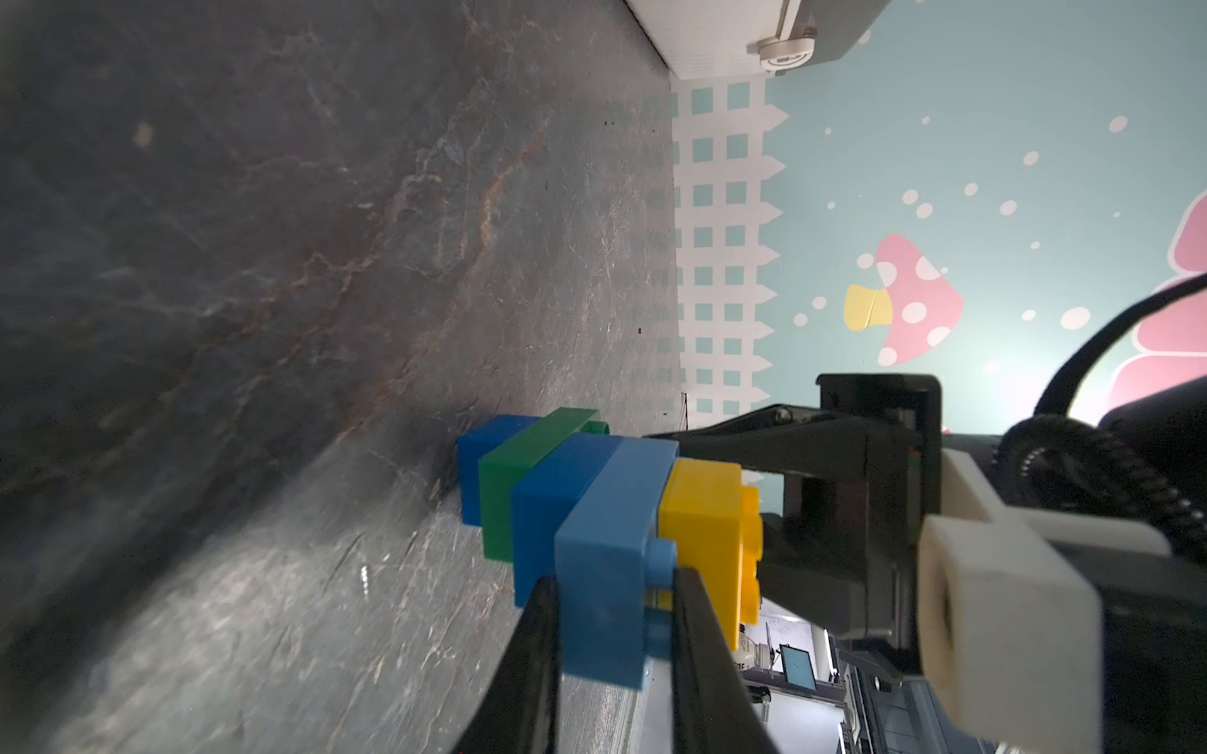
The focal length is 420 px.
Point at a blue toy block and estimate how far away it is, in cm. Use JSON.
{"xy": [610, 553], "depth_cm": 8.3}
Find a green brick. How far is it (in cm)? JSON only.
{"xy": [513, 459], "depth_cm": 12.9}
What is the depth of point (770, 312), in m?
0.699
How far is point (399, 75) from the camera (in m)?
0.120
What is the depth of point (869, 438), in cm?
14.8
